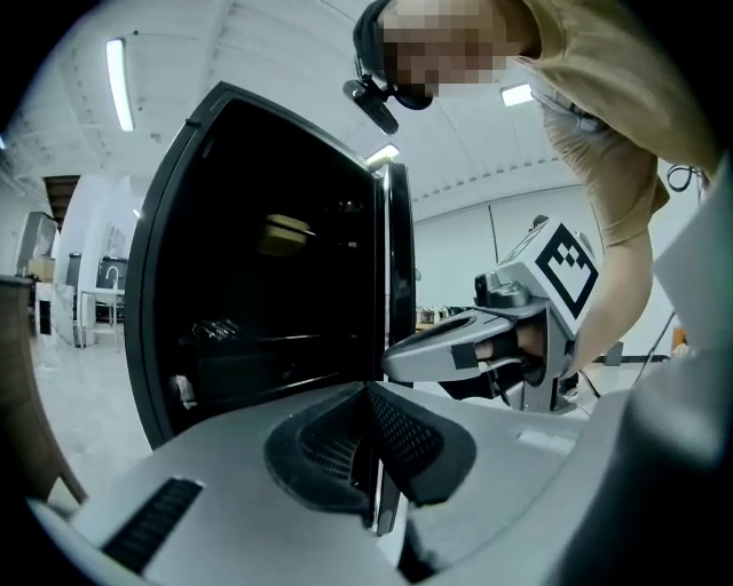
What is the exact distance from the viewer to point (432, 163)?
219.7 cm

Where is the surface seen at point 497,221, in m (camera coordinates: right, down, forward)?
(2.290, -1.253, 2.420)

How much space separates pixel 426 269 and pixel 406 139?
2353 mm

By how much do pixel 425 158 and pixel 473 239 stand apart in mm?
1616

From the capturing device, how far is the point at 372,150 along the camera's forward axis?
2.034 meters

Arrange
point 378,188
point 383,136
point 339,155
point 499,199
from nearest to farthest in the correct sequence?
point 339,155, point 378,188, point 383,136, point 499,199

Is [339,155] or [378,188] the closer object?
[339,155]

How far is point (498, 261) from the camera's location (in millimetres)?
2444

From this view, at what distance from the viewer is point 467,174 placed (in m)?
2.317

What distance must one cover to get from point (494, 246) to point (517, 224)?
1.792ft

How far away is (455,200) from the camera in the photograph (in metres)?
2.770

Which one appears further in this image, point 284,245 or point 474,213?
point 474,213

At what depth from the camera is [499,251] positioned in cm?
242.7

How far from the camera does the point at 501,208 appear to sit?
235.3 centimetres

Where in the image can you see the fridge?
(262, 263)

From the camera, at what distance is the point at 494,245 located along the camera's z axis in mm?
2485

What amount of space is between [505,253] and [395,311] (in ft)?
10.286

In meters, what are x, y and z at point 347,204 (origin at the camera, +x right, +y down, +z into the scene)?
(-0.039, -0.200, 0.359)
